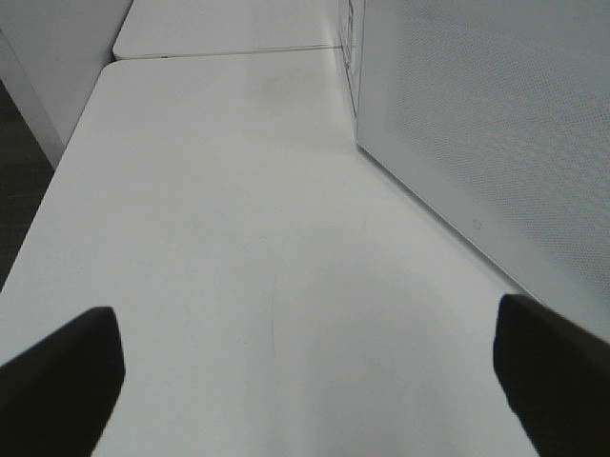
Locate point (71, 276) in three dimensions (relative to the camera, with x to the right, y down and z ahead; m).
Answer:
(-0.217, 0.065, 0.445)

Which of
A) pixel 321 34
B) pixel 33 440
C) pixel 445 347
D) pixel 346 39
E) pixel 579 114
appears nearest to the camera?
pixel 33 440

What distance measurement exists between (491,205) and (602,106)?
133 millimetres

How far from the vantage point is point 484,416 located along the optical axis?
0.346 metres

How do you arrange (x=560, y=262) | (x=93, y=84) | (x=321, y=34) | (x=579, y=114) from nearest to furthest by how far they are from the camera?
(x=579, y=114), (x=560, y=262), (x=93, y=84), (x=321, y=34)

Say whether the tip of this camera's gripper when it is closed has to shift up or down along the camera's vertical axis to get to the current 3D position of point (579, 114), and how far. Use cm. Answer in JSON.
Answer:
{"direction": "up", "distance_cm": 8.8}

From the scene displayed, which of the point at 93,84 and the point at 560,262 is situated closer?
the point at 560,262

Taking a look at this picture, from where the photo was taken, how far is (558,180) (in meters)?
0.323

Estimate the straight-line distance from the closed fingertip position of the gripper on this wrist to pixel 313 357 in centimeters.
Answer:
27.5

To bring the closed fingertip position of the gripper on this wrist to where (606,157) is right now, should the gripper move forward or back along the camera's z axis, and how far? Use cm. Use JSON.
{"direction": "forward", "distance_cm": 16.5}

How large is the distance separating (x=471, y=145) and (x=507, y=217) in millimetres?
66

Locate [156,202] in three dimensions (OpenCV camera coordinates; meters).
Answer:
(-0.157, -0.006, 0.507)

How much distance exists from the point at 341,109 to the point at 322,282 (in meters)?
0.262

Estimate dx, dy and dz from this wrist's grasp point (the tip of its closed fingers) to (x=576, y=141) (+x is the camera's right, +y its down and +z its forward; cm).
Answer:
(17.2, -7.4, 17.8)

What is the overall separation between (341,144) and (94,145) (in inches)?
11.79

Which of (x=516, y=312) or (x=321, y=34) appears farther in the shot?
(x=321, y=34)

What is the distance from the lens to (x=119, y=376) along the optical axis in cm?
11.9

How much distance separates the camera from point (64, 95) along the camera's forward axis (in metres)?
0.580

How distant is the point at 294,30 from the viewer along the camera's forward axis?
29.30 inches

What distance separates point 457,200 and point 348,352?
0.168m

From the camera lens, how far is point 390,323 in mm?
399

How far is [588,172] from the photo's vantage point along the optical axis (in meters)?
0.301

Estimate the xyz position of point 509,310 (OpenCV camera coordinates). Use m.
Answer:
(0.049, 0.024, 0.113)

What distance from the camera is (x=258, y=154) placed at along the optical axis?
552 millimetres

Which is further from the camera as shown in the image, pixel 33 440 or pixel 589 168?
pixel 589 168

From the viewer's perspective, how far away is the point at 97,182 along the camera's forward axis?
532 mm

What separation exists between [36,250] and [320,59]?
44.4 cm
